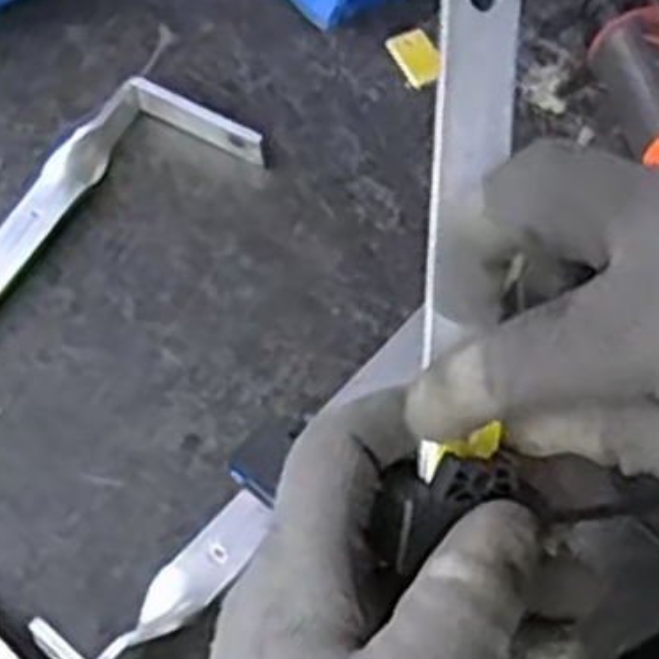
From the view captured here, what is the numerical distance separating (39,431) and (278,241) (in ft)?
0.409

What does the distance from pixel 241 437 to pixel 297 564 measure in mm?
197

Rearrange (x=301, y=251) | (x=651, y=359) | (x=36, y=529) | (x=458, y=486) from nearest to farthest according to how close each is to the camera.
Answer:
(x=651, y=359)
(x=458, y=486)
(x=36, y=529)
(x=301, y=251)

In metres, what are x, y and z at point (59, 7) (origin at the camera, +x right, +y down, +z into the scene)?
(-0.129, -0.154, 0.590)

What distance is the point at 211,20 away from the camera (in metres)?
0.586

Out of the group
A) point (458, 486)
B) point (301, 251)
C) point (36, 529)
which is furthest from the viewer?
point (301, 251)

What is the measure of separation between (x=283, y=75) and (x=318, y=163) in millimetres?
54

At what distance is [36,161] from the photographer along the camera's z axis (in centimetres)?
54.1

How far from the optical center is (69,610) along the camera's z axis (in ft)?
1.479

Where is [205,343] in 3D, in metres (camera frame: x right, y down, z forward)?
(-0.050, 0.006, 0.500)

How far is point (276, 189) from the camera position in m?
0.534

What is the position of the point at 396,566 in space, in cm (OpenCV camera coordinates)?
(1.7, 5.9, 30.6)

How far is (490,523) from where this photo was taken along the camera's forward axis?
297 millimetres

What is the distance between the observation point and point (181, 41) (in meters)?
0.580

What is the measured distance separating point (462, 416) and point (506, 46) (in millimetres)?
98

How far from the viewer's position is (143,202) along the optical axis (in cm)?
53.4

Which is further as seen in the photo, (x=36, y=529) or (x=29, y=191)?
(x=29, y=191)

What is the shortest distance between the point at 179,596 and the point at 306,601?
162mm

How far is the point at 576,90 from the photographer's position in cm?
55.8

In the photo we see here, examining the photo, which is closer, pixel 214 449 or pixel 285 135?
pixel 214 449

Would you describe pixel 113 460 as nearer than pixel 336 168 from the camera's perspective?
Yes

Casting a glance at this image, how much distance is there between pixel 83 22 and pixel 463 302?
13.72 inches

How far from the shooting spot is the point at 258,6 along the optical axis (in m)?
0.586
